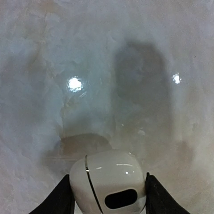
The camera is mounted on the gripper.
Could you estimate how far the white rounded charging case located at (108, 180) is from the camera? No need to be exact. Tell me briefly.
Roughly 7 centimeters from the viewpoint.
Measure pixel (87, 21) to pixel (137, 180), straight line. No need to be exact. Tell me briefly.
About 11 centimeters, straight-line.
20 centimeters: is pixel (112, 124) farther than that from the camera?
No.
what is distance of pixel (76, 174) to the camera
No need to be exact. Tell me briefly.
About 8 centimeters from the camera.
